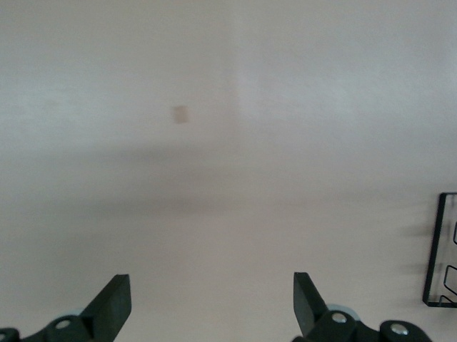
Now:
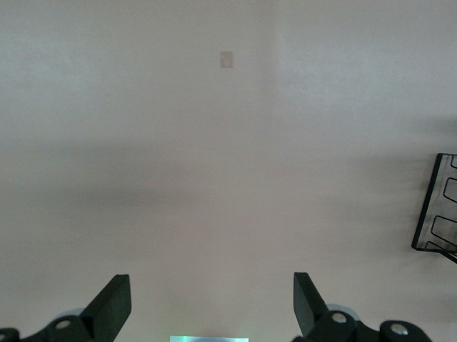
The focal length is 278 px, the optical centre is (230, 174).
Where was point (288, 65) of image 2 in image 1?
[249, 113]
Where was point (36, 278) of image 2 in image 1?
out of view
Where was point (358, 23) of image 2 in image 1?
[324, 59]
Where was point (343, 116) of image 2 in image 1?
[320, 162]
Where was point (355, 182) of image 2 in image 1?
[344, 232]
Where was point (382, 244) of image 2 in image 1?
[386, 299]
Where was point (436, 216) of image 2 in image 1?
[448, 266]
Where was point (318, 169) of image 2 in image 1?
[298, 221]
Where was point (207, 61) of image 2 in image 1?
[160, 118]
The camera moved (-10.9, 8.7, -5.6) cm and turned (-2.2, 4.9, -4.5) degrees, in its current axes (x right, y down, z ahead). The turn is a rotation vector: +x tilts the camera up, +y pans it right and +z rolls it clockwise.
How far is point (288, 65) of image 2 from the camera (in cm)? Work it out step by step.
Same point in image 1: (249, 113)
Lens distortion: small
With the camera's turn undone = (249, 113) rotated by (2.2, -4.9, 4.5) degrees = (230, 103)
Shift in x = 230 − 288 = -58 px
Pixels from centre = 230 − 230 = 0 px
Depth = (focal length × move right − pixels from centre × move ahead) ÷ shift = (278 × (-10.9) − 0 × (-5.6)) ÷ (-58) = (-3030.2 − 0) ÷ (-58) = -3030.2 ÷ (-58) = 52.2 cm
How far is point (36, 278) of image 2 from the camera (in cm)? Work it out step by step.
Same point in image 1: out of view, so can't triangulate
Depth ≈ 61.7 cm
